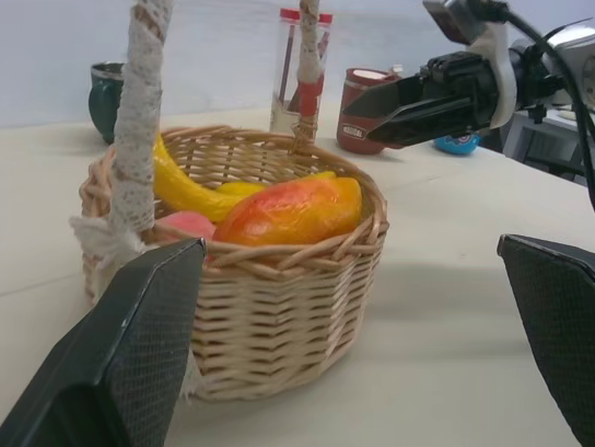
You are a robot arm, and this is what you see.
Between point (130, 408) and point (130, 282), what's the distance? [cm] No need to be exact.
2cm
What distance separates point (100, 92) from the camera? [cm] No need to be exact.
56cm
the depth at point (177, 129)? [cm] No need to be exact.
34cm
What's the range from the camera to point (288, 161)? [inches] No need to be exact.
15in
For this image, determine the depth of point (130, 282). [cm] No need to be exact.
7cm
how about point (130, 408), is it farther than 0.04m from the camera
Yes
